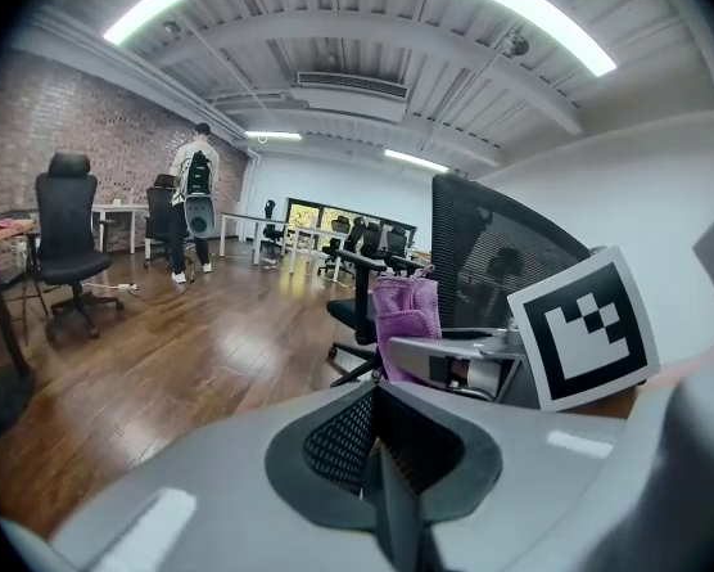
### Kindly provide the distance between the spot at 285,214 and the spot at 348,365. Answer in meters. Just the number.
4.62

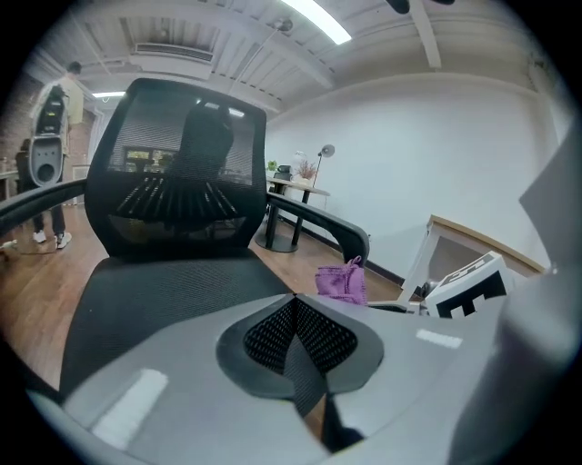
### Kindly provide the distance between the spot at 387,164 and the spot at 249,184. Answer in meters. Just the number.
1.76

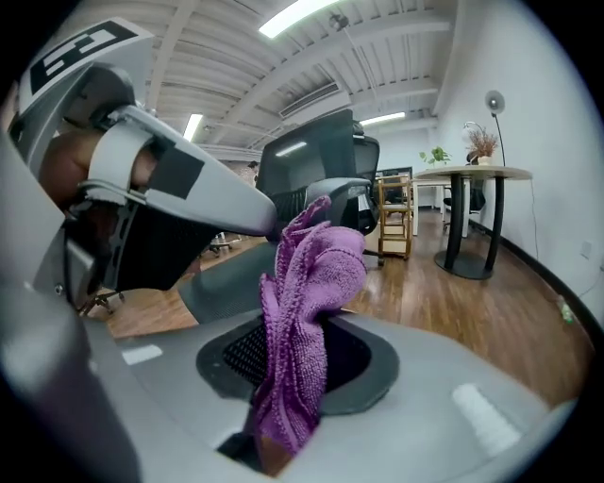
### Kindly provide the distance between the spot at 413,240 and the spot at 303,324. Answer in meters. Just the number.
2.02

